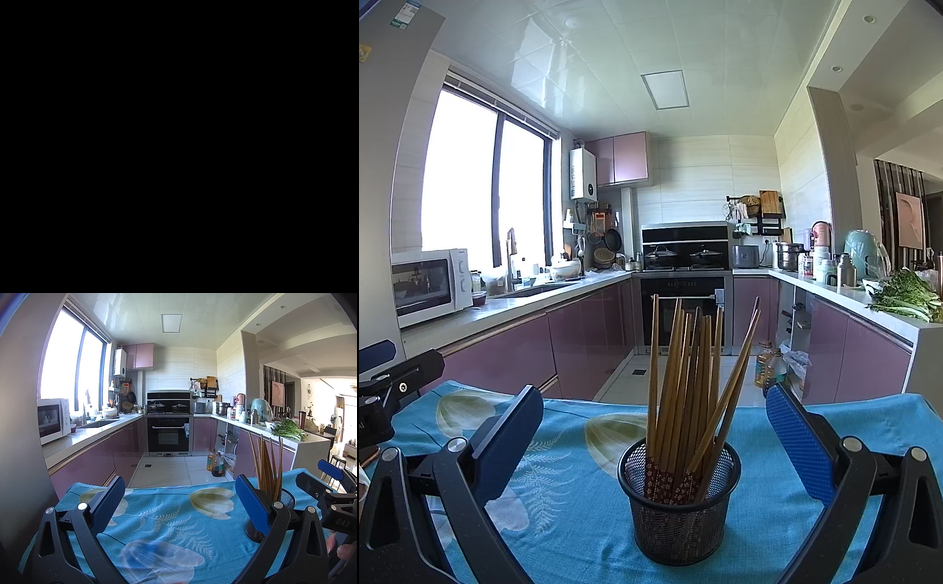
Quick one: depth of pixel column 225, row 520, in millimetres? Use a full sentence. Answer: Relative to the camera, pixel column 225, row 520 sits at a depth of 262 mm.
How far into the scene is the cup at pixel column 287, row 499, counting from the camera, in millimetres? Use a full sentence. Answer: In this image, the depth of the cup at pixel column 287, row 499 is roughly 191 mm.
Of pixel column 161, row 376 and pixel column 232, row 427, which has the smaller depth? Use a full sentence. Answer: Of pixel column 161, row 376 and pixel column 232, row 427, the shallower in depth is pixel column 232, row 427.
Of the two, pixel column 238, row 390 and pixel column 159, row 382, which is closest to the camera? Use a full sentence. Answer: Comparing pixel column 238, row 390 and pixel column 159, row 382, the smaller distance from the camera belongs to pixel column 238, row 390.
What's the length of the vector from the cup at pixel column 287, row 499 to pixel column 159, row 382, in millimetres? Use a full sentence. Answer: Taking depth into account, the cup at pixel column 287, row 499 and pixel column 159, row 382 are 2921 mm apart.
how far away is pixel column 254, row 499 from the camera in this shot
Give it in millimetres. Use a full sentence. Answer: From the lens, pixel column 254, row 499 is about 76 mm away.
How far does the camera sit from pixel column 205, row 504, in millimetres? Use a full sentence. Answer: The range from the camera to pixel column 205, row 504 is 322 mm.
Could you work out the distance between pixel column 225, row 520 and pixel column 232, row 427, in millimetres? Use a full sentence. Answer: Pixel column 225, row 520 and pixel column 232, row 427 are 1580 mm apart.
